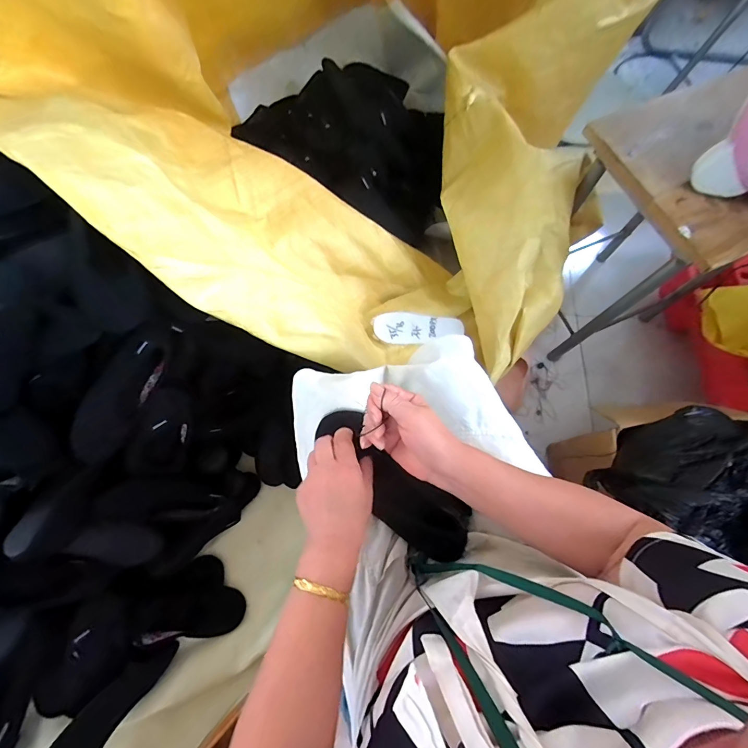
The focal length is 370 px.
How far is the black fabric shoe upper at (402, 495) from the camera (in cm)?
46.1
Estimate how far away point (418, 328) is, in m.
0.809
